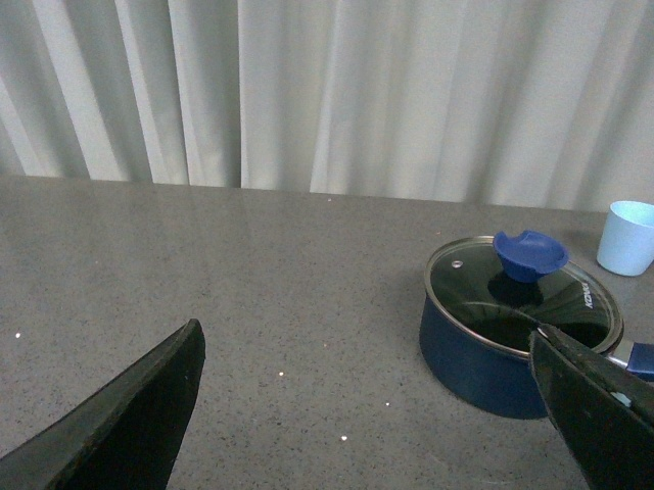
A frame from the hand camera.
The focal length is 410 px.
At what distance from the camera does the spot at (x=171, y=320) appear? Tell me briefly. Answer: Around 45.2 cm.
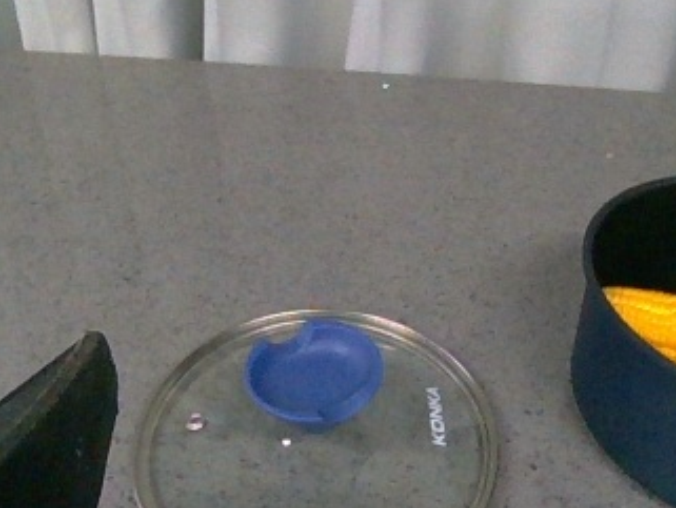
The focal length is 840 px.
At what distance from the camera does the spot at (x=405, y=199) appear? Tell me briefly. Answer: Around 57.1 cm.
